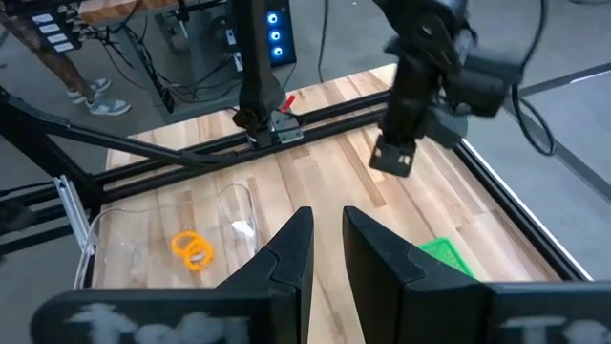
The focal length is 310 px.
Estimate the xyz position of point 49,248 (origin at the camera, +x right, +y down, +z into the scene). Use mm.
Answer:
(-1292, 389, 1553)

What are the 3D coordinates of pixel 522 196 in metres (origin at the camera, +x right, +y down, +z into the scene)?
(1.092, 0.122, 1.543)

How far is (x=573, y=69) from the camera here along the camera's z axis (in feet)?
6.79

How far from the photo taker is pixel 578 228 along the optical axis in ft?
4.64

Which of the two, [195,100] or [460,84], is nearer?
[460,84]

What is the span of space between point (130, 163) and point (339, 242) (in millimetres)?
475

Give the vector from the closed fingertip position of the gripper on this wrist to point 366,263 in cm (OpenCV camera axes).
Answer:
(0.5, 0.5, -2.9)

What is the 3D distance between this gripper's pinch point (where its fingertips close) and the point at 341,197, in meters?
0.48

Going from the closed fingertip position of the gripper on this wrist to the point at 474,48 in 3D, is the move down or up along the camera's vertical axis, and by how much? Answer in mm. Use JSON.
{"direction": "up", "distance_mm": 156}

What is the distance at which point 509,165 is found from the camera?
65.28 inches

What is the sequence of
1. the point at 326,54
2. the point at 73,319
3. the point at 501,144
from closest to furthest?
the point at 73,319
the point at 501,144
the point at 326,54

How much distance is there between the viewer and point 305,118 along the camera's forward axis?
2.302ft

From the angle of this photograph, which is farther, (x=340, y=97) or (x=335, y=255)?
(x=340, y=97)

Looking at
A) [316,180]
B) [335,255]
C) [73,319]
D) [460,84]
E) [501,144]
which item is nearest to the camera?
[73,319]

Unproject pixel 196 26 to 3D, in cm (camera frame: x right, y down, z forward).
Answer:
(-86.0, -115.2, 244.5)

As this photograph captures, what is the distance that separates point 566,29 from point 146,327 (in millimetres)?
3262

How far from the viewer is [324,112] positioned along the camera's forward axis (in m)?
0.71

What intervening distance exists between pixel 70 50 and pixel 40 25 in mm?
131

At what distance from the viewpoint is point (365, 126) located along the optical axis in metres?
0.69

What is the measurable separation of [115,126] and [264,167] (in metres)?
1.79

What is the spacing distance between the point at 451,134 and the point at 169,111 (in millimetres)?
1705

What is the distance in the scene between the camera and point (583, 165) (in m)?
1.61

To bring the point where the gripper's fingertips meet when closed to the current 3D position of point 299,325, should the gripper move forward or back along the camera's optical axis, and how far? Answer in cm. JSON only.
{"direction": "back", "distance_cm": 5.1}

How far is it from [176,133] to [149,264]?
322mm

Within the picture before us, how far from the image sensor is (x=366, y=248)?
8.0cm

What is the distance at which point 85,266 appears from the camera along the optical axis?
43.6 centimetres
